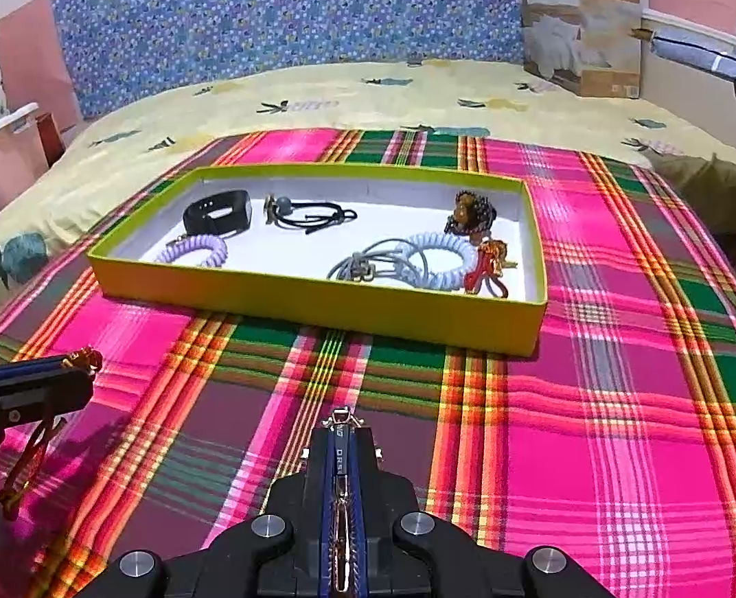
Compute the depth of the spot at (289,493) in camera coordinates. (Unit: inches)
I'd say 3.4 in.
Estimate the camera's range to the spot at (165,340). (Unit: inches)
Maybe 8.6 in.
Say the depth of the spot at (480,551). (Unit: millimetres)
Close to 68 mm.
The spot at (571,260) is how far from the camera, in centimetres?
It's about 26.7 cm away.
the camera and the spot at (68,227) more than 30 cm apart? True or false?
true
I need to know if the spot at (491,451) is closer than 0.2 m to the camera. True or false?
true
